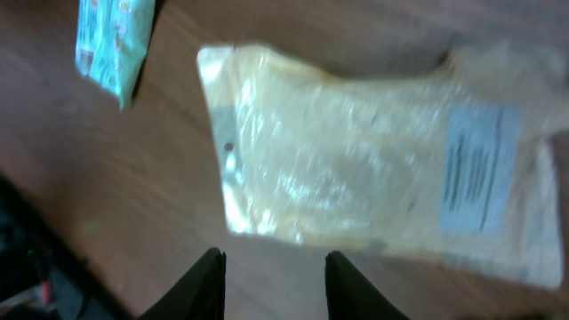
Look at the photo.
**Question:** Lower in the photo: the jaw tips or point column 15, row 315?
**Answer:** point column 15, row 315

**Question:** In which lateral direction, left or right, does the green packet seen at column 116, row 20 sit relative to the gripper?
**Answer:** left

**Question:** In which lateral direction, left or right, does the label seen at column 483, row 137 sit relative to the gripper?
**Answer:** right

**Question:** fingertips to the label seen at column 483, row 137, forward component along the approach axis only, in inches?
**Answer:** 4.0 inches

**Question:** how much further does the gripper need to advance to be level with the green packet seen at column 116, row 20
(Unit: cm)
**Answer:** 20.7 centimetres

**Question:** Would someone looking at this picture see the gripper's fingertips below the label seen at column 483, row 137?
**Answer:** yes

